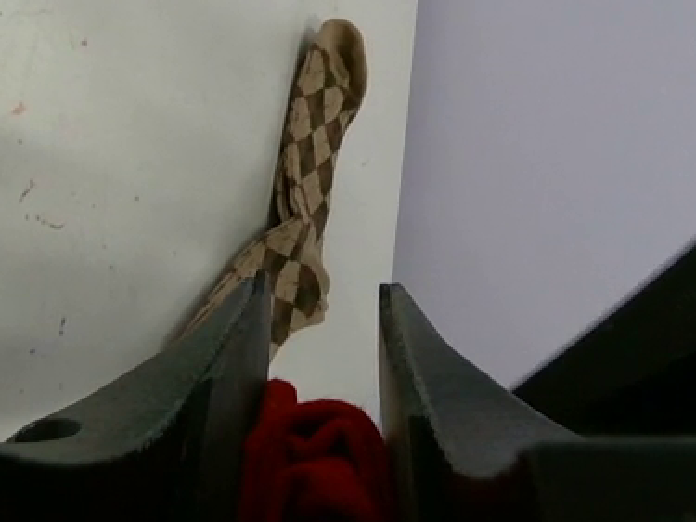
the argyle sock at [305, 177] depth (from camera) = 45 cm
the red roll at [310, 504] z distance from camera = 10 cm
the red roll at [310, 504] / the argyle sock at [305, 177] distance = 36 cm
